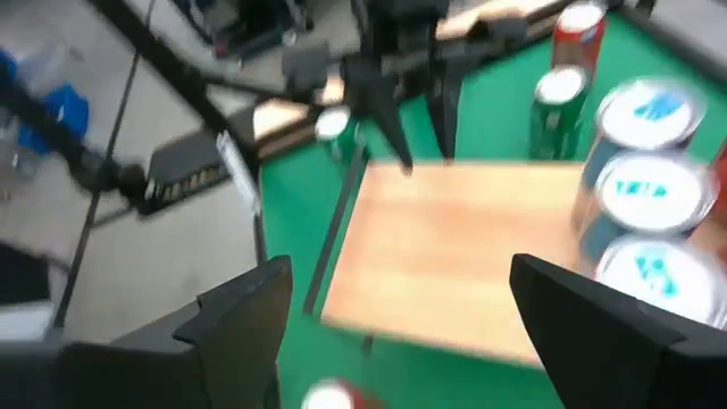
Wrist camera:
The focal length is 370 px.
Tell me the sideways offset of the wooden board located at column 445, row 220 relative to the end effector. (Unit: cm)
Right by 7.4 centimeters

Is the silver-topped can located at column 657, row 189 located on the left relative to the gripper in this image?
No

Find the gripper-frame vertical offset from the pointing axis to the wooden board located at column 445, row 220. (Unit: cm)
Down by 9.4 centimeters

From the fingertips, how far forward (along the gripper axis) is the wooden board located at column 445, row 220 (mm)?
260 millimeters

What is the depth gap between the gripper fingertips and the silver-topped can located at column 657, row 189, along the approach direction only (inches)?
3.8 inches

